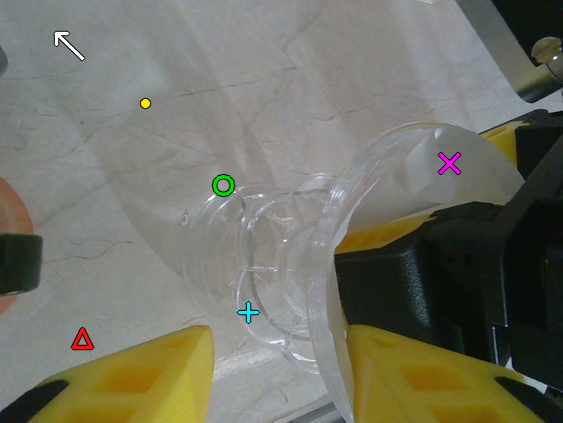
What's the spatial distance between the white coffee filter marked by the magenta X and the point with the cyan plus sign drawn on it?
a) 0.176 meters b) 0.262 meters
a
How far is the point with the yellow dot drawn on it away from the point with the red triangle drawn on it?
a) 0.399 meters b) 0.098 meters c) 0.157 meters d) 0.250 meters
c
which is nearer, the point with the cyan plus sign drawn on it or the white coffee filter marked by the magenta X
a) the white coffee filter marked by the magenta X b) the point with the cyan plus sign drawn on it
a
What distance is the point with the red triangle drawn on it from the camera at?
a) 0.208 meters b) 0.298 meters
a
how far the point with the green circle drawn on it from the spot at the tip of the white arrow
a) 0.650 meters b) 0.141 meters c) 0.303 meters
b
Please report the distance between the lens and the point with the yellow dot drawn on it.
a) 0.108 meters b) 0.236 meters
b
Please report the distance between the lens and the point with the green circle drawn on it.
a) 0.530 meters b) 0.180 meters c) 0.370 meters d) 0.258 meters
d
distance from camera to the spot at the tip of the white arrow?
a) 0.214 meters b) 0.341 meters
a
